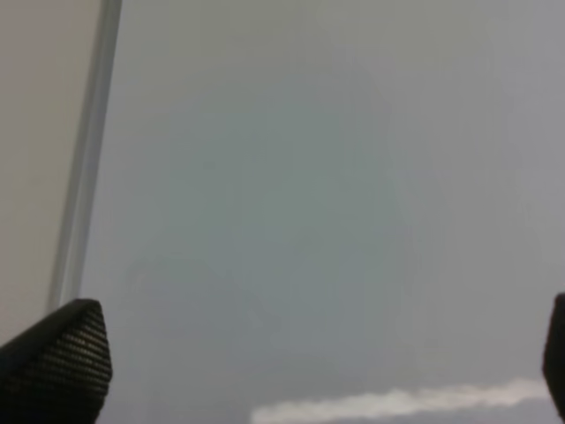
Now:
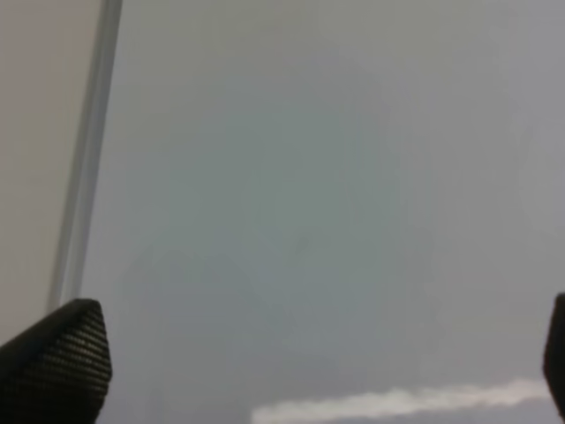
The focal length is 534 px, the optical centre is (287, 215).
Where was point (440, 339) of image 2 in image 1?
[438, 340]
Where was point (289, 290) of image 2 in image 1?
[287, 291]
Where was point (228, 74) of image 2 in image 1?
[226, 76]
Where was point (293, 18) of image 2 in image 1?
[291, 19]
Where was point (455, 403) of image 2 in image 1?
[453, 403]
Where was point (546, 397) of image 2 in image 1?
[545, 397]
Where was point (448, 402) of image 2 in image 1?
[446, 402]
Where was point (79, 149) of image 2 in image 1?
[78, 152]
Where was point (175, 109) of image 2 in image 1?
[173, 112]
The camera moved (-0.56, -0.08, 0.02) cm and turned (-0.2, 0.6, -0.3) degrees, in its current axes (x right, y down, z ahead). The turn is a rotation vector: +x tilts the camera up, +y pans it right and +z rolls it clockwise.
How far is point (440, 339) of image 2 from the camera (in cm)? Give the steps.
Same point in image 1: (438, 340)
Lens distortion: small
Corrected for the turn = (438, 340) rotated by (0.2, -0.6, 0.3) degrees = (431, 338)
Shift in x = 431 - 440 = -9 px, too small to triangulate
Depth by eye: about 38.7 cm
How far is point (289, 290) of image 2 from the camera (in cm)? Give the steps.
Same point in image 1: (287, 291)
Lens distortion: small
Corrected for the turn = (287, 291) rotated by (0.2, -0.6, 0.3) degrees = (281, 289)
Shift in x = 281 - 289 = -8 px, too small to triangulate
Depth by eye: about 40.4 cm
